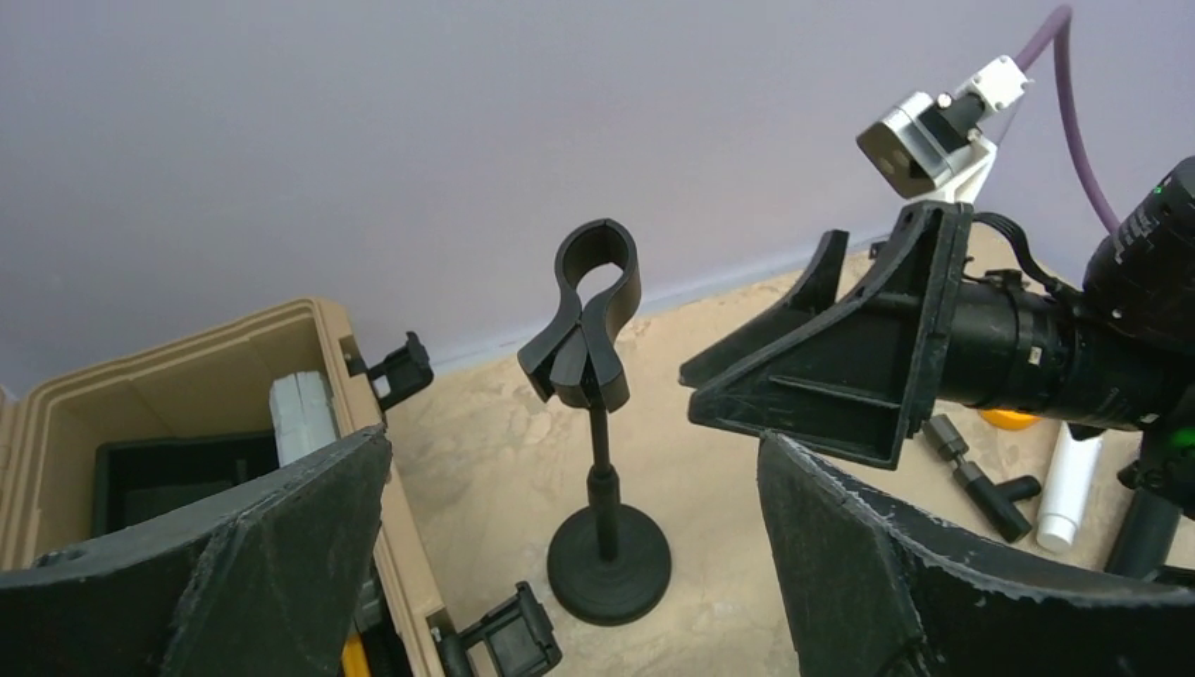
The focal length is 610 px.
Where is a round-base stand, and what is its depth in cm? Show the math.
Position in the image: (612, 588)
Opposite edges: (547, 571), (669, 561)
Size in the image = √((669 − 547)² + (571 − 561)²) = 122 px
Actual size ≈ 10.7 cm
Distance from the camera = focal length × actual size / size in the image = 610 × 10.7 / 122 = 53.5 cm
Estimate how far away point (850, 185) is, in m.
0.787
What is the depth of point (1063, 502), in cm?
53.3
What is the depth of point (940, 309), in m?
0.215
